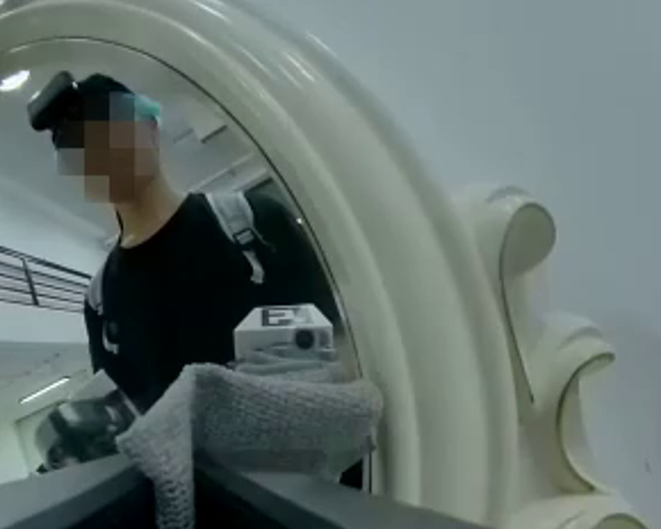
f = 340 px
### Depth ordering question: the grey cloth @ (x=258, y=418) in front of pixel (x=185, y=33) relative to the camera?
Yes

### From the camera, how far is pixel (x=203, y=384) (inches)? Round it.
4 inches

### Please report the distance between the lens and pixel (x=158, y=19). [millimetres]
156 millimetres

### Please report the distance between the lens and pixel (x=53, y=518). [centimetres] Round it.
4 centimetres

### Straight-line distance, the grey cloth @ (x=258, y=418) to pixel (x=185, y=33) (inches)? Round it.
7 inches

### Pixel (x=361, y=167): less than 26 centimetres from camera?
Yes

